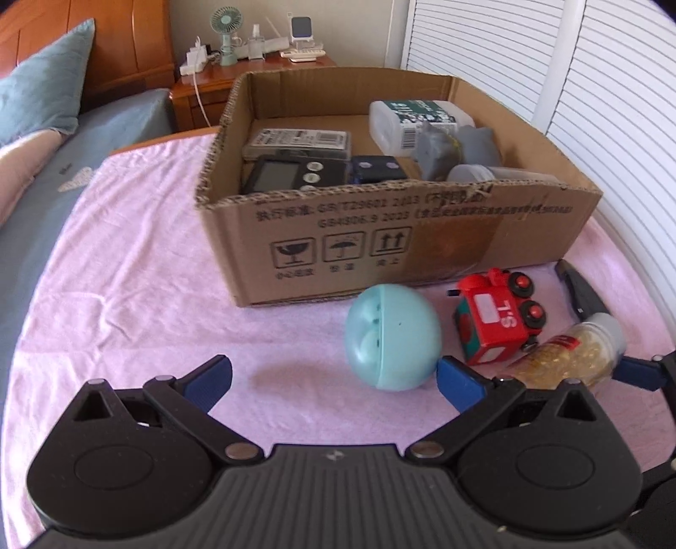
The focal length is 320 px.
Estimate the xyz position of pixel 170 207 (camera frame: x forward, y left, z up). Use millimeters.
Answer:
(235, 137, 64)

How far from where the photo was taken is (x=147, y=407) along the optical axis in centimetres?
7.7

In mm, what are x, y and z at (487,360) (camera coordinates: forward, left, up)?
(156, -85, -43)

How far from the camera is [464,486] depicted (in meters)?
0.05

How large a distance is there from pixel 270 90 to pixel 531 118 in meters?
0.58

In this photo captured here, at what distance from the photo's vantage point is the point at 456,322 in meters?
0.17

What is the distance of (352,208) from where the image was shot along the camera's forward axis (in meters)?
0.13

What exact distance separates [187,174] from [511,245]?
0.912 feet

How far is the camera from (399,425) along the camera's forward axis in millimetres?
141

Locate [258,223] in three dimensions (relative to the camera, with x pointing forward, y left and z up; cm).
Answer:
(12.7, 3.2, 2.5)

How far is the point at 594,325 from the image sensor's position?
0.13m

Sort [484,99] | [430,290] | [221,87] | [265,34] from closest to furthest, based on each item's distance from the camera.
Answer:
[430,290] < [484,99] < [221,87] < [265,34]

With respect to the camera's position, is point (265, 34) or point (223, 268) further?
point (265, 34)

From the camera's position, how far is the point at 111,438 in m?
0.05

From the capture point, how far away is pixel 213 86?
0.65m

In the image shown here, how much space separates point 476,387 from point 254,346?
0.370 ft

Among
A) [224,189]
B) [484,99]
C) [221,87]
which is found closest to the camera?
[224,189]

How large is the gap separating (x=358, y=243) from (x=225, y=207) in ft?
0.21

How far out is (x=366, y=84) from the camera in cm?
29.9

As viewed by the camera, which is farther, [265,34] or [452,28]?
[265,34]

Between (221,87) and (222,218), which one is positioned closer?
(222,218)

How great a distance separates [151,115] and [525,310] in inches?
32.15

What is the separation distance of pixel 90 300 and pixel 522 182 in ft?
0.92
